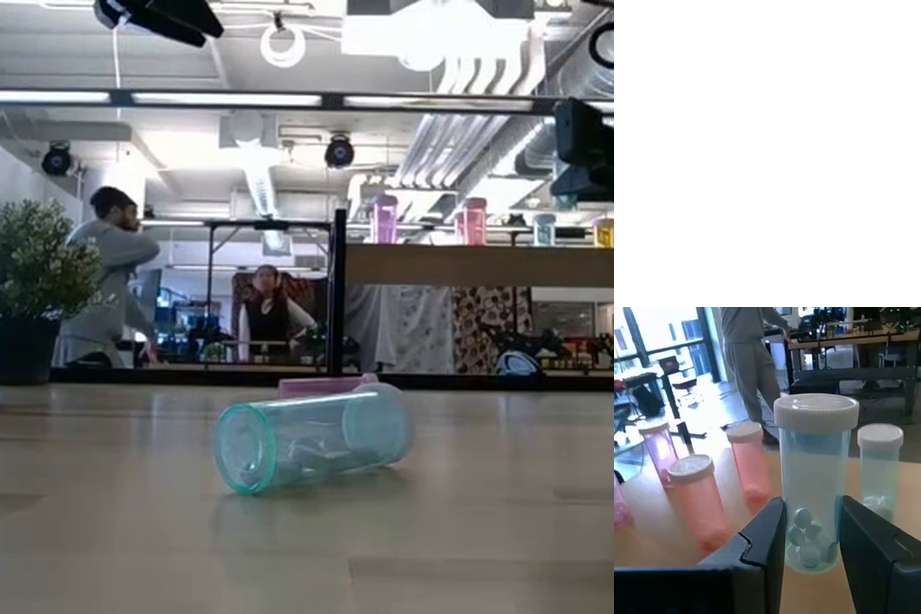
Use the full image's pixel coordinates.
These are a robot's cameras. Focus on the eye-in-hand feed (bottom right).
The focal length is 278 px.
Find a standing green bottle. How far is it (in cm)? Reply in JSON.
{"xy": [881, 473], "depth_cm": 17.2}
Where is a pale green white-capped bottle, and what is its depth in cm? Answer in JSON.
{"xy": [815, 479], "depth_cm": 9.4}
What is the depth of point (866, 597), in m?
0.076
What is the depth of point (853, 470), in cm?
25.3
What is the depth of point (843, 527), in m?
0.093
